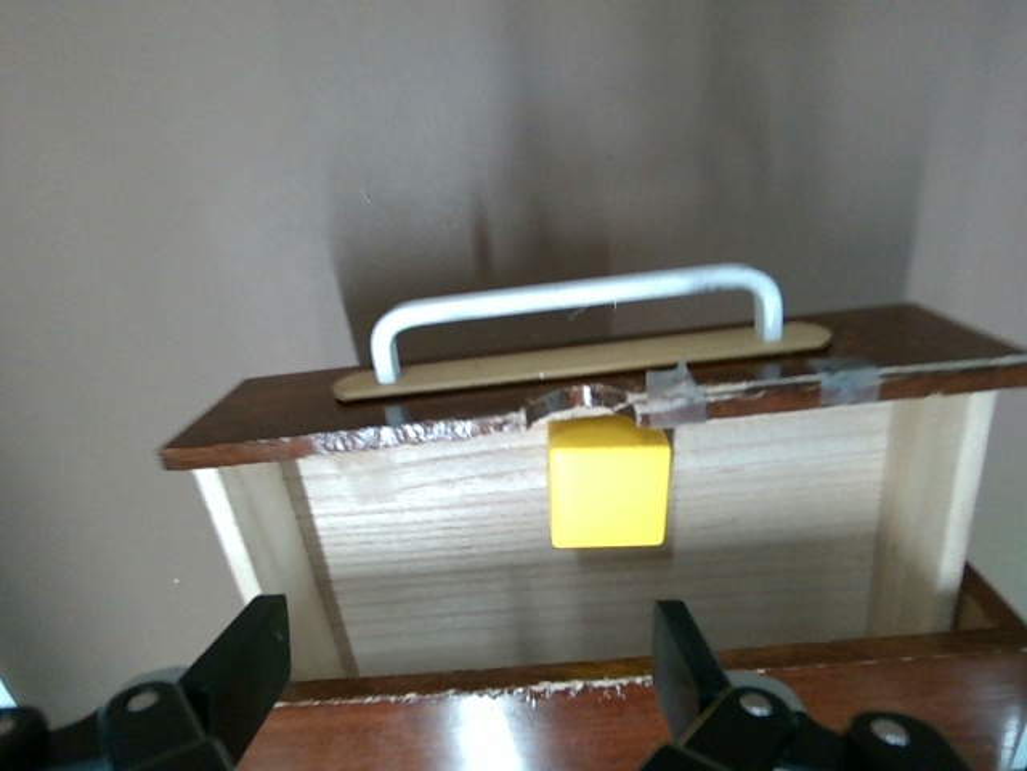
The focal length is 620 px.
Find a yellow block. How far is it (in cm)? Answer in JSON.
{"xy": [608, 482], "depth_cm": 25.7}
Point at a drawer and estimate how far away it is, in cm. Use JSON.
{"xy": [466, 554], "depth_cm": 33.1}
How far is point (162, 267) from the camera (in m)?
0.392
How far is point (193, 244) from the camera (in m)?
0.385
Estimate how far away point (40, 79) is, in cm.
34.8
